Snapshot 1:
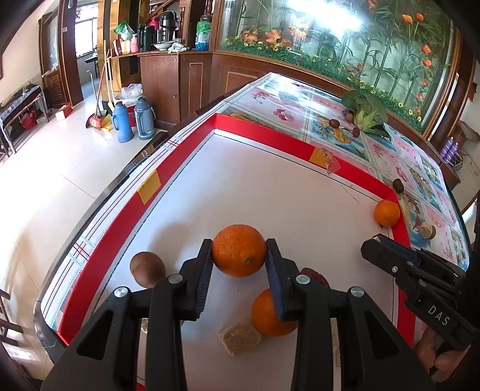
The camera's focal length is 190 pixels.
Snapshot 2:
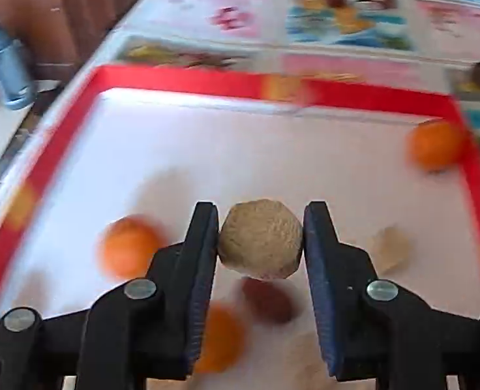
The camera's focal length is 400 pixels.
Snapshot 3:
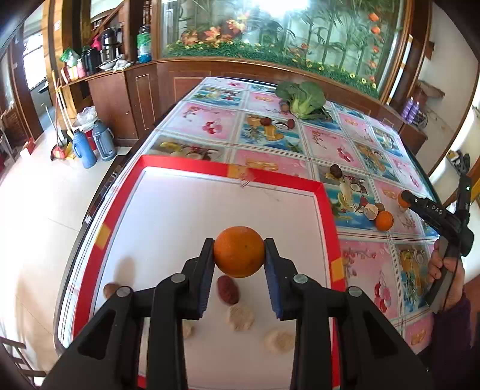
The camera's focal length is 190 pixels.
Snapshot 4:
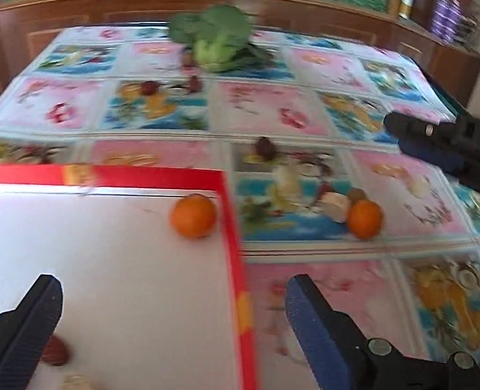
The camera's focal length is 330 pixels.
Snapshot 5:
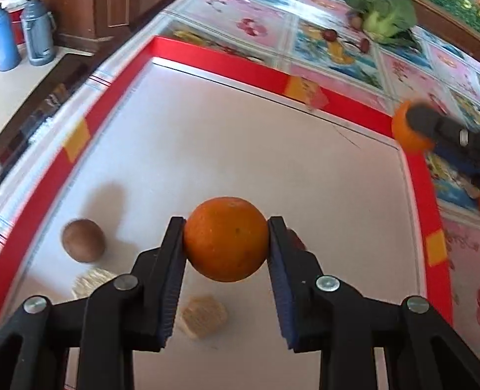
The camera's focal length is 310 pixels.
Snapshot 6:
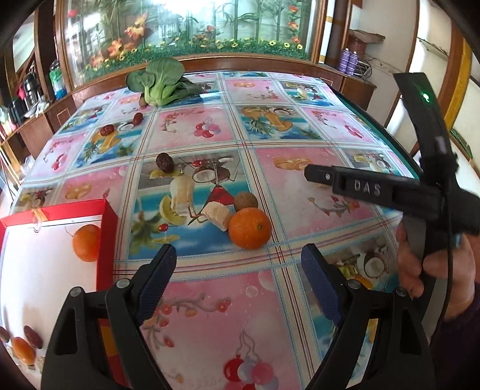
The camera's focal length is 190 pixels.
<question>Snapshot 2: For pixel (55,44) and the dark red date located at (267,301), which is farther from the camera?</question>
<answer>pixel (55,44)</answer>
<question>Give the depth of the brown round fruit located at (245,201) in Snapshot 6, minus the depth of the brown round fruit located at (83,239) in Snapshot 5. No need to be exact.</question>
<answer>2 centimetres</answer>
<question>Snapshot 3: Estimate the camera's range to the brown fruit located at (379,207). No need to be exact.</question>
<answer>24 centimetres</answer>
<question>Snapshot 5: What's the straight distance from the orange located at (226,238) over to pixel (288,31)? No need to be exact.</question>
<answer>35 centimetres</answer>
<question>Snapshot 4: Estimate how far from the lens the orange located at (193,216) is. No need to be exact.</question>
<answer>24 centimetres</answer>
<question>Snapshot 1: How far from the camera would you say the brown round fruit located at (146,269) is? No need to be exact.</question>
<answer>9 centimetres</answer>
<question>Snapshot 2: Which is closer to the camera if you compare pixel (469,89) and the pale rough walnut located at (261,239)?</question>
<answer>the pale rough walnut located at (261,239)</answer>
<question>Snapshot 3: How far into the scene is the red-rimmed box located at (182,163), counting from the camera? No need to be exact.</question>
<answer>24 centimetres</answer>
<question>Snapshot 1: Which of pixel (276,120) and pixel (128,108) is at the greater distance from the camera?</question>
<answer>pixel (128,108)</answer>
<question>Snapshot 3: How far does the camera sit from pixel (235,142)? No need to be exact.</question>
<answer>32 centimetres</answer>
